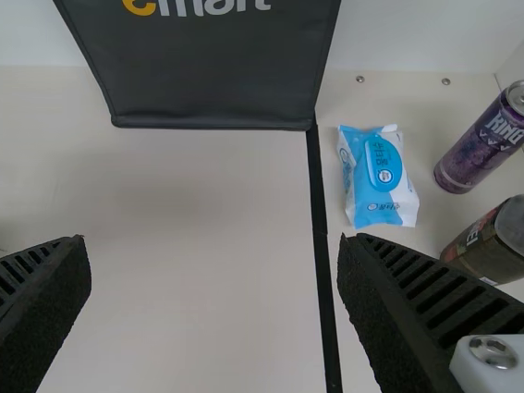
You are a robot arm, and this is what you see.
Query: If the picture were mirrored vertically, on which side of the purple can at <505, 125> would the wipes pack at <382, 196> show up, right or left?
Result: left
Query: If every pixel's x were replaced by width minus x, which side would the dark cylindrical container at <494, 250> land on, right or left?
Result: left
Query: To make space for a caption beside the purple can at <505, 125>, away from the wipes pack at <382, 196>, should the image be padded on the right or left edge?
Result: right
